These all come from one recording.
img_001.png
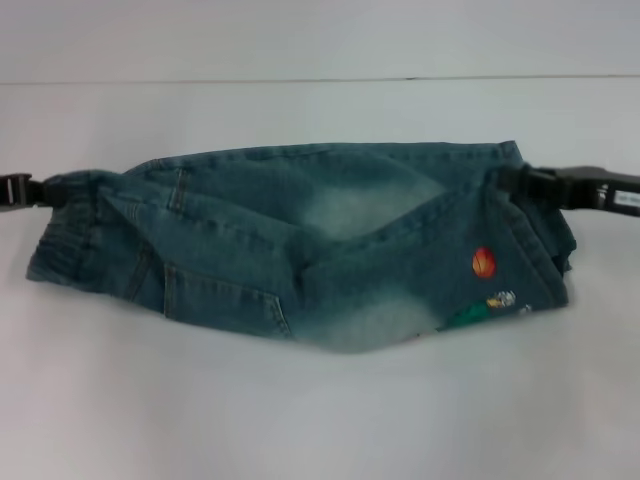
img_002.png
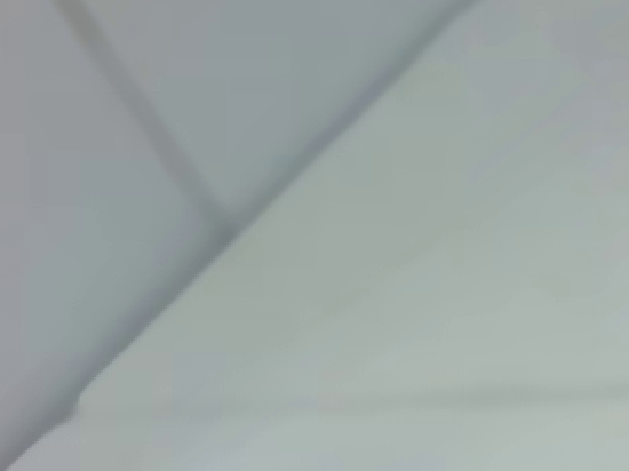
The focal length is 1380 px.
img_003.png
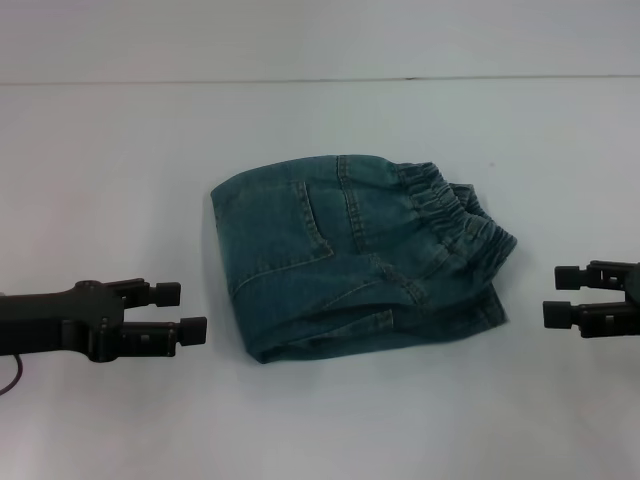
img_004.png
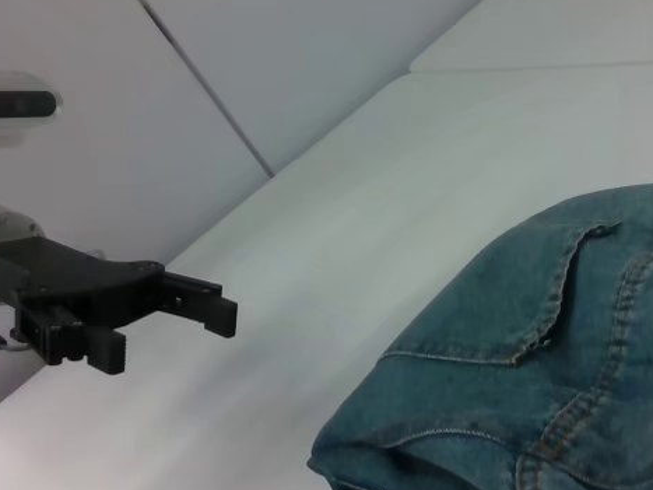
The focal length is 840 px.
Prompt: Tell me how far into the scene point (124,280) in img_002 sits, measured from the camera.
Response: 0.979 m

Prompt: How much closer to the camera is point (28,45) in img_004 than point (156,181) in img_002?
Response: 0.193 m

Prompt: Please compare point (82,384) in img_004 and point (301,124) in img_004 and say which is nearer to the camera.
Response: Point (82,384) in img_004

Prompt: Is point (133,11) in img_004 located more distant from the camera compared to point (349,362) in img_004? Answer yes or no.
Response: Yes

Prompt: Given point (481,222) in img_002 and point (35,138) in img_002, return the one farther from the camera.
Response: Point (35,138) in img_002

